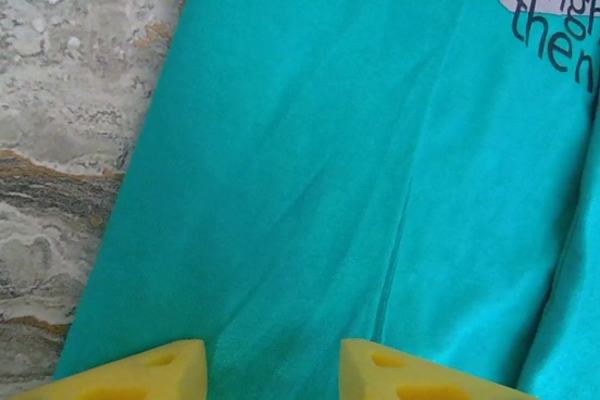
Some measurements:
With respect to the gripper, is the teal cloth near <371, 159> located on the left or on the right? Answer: It's right for the teal cloth near <371, 159>.
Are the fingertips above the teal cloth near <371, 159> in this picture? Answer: No.
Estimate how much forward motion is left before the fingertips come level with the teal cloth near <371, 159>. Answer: 0.044 m or so.
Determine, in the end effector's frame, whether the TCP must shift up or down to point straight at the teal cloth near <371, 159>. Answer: Shift up.
